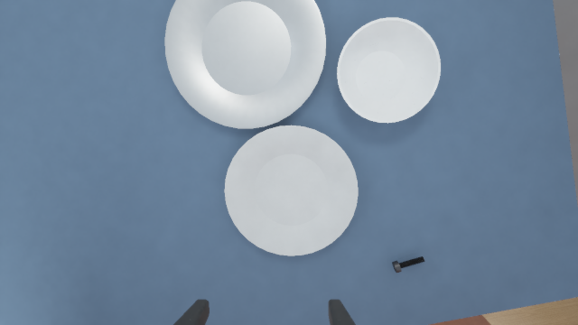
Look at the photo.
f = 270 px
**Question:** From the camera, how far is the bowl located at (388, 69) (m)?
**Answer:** 0.353 m

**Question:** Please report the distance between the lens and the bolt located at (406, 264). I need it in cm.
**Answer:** 38.1 cm

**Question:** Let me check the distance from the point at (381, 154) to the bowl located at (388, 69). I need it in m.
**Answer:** 0.110 m

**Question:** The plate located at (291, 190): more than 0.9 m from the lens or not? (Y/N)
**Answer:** N

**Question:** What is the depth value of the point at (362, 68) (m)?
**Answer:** 0.355 m

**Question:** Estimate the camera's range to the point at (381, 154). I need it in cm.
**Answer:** 37.2 cm

